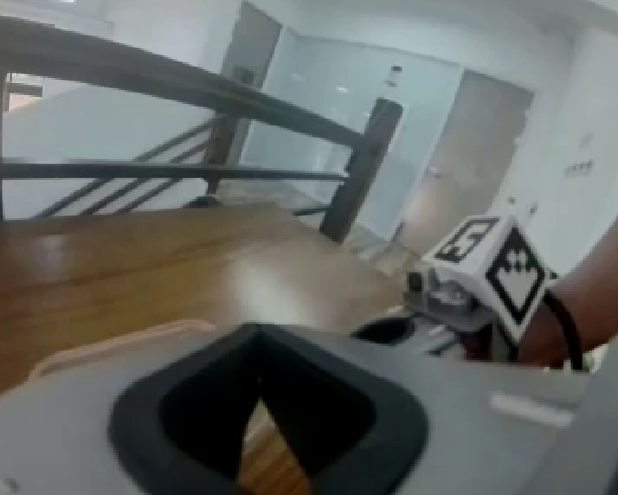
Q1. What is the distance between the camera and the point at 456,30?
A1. Approx. 2.52m

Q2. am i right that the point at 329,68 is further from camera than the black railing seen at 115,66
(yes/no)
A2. Yes

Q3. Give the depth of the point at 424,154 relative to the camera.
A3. Approx. 3.26m

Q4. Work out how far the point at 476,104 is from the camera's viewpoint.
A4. Approx. 2.79m

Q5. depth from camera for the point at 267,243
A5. Approx. 0.55m

